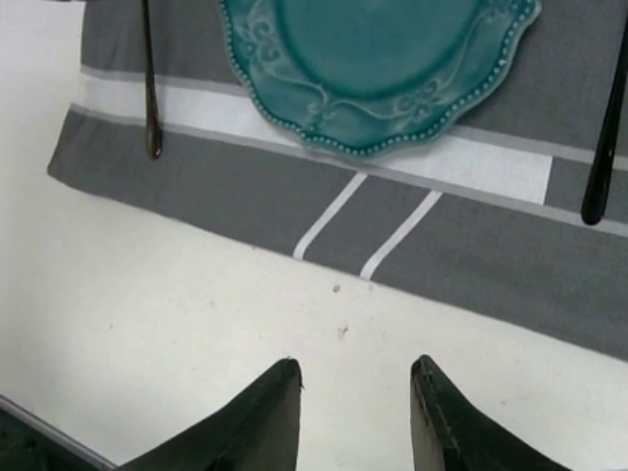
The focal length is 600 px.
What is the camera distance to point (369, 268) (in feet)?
1.162

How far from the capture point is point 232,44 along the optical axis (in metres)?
0.389

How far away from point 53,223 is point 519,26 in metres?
0.416

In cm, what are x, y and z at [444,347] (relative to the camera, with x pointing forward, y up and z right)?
(34.0, -6.5, 7.6)

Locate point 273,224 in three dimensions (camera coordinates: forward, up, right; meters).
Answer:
(0.398, 0.006, -0.026)

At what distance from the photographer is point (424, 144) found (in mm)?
340

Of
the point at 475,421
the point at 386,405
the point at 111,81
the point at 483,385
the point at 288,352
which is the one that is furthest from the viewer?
the point at 111,81

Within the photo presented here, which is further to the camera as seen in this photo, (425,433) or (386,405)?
(386,405)

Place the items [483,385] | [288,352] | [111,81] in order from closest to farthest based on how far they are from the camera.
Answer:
[483,385] → [288,352] → [111,81]

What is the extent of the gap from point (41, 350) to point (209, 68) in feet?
1.015

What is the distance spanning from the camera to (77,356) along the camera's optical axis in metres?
0.529

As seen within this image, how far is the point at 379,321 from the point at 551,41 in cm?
18.2

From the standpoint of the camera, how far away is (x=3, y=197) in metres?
0.577

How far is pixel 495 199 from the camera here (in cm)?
31.7

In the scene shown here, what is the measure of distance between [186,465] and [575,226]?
0.860 feet

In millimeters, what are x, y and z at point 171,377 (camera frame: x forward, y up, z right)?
(466, -110, -109)

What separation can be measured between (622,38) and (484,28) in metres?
0.067

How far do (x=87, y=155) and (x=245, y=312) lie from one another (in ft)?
0.626

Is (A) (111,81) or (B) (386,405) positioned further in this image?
(A) (111,81)

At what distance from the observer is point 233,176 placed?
1.364 ft

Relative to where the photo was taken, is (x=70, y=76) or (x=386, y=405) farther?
(x=70, y=76)

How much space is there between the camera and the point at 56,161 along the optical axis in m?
0.515

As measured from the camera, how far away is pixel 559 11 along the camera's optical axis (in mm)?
296
